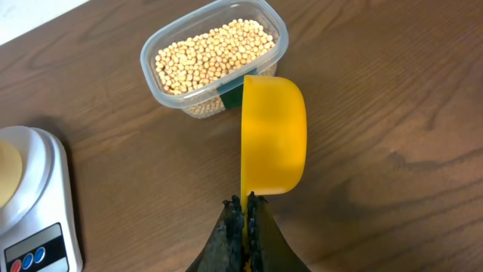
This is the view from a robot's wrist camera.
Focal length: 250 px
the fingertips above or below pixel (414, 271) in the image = above
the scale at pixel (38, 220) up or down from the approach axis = down
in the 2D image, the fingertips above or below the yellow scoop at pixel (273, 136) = below
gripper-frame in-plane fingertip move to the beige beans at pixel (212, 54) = left: 3.3 cm, then up: 3.7 cm
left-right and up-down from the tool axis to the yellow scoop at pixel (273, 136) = right: 1.5 cm, then up: 2.8 cm
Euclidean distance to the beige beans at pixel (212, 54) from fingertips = 23.3 cm
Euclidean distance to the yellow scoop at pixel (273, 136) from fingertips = 3.8 cm
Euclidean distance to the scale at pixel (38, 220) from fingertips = 29.4 cm
